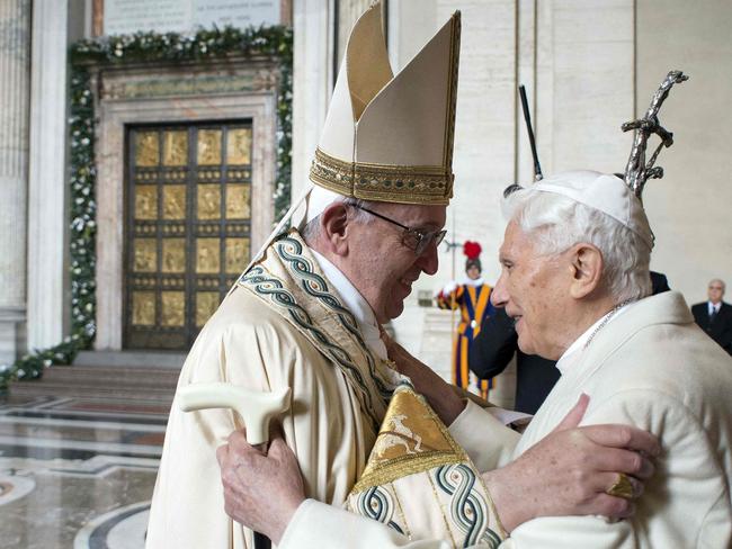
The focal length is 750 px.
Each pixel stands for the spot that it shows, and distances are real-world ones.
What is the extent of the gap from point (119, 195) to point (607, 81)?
6.42 m

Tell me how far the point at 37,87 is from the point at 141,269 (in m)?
2.77

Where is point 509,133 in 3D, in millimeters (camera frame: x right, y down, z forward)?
(1595, -1570, 8367)

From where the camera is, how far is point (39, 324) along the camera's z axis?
991cm

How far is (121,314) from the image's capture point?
33.6 feet

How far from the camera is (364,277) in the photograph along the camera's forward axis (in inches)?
71.7

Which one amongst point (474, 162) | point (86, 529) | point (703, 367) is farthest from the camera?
point (474, 162)

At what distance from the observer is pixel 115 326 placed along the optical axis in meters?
10.2

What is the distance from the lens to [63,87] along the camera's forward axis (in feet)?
33.0

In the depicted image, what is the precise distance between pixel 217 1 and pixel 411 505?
385 inches

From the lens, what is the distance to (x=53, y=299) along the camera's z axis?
9.95 m

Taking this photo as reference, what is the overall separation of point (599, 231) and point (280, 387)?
0.73m

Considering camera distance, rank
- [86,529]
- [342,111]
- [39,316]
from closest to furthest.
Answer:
1. [342,111]
2. [86,529]
3. [39,316]

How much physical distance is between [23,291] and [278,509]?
31.6 feet

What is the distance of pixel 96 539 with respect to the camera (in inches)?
157

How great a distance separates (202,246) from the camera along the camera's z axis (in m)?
10.3

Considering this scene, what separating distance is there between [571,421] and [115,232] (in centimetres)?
973

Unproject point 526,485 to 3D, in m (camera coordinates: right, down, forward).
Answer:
(0.28, 0.37, 1.30)

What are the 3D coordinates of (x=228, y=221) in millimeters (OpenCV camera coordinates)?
(-1872, -726, 10219)

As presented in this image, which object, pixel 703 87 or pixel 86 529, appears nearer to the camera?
pixel 86 529

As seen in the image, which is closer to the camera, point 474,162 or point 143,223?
point 474,162

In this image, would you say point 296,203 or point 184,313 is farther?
point 184,313

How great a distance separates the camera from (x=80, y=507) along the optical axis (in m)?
4.57
